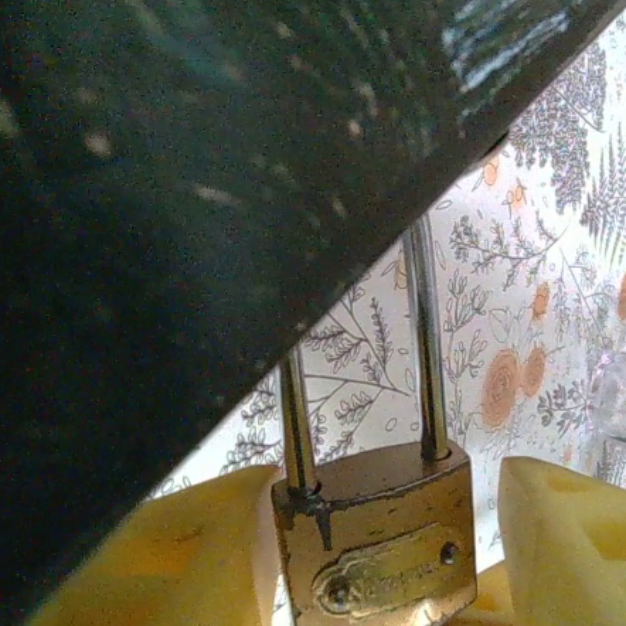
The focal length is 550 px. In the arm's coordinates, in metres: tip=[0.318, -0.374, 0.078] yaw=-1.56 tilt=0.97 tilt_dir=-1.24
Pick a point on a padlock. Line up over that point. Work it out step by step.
Padlock: pixel (381, 550)
Spot straight below the gripper: (392, 488)
Gap right in the picture ≈ -0.011 m
Gap up in the picture ≈ -0.003 m
Picture right, in the arm's axes = (cos(yaw), sin(yaw)) = (cos(-1.56), sin(-1.56)) = (0.011, -1.000)
Picture up, in the arm's axes = (-sin(yaw), cos(yaw)) = (1.000, 0.011)
Move = gap right × picture right + gap up × picture up = -0.011 × (0.011, -1.000) + (-0.003) × (1.000, 0.011) = (-0.003, 0.011) m
New position = tip + move = (0.318, -0.374) + (-0.003, 0.011) = (0.315, -0.363) m
Distance to move = √((-0.003)² + 0.011²) = 0.011 m
Already lined up (within 0.02 m)? 0.011 < 0.02, so yes
